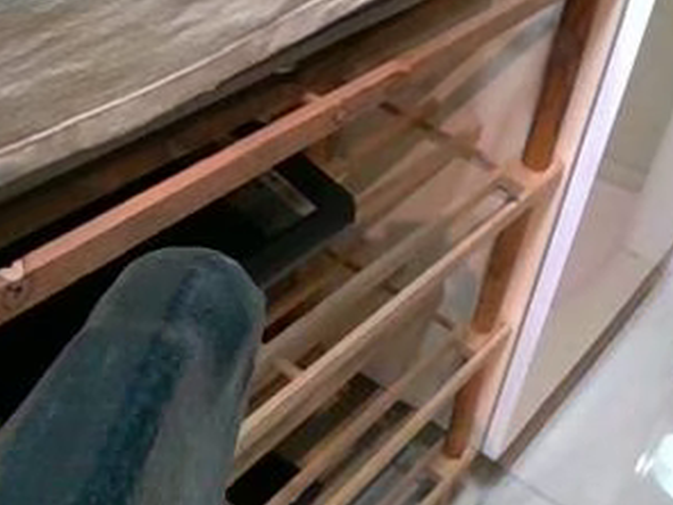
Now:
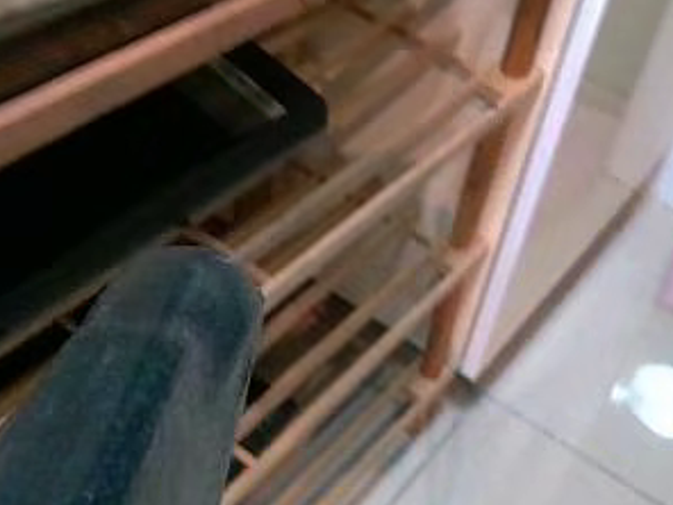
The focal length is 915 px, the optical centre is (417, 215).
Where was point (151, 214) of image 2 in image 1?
hidden
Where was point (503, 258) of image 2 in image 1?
[525, 339]
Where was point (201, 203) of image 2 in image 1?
hidden
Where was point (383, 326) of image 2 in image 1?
[408, 407]
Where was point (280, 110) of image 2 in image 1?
[311, 207]
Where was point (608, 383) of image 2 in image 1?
[630, 460]
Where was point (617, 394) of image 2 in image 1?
[640, 469]
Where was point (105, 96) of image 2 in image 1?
[156, 221]
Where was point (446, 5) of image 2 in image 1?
[469, 99]
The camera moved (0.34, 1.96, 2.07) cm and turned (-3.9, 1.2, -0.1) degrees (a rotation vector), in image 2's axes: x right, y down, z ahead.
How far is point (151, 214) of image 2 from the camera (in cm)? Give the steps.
Same point in image 1: hidden, so can't triangulate
Depth by eye ≈ 47.5 cm
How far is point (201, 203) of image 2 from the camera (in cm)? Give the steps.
Same point in image 1: hidden, so can't triangulate
Depth by eye ≈ 50.7 cm
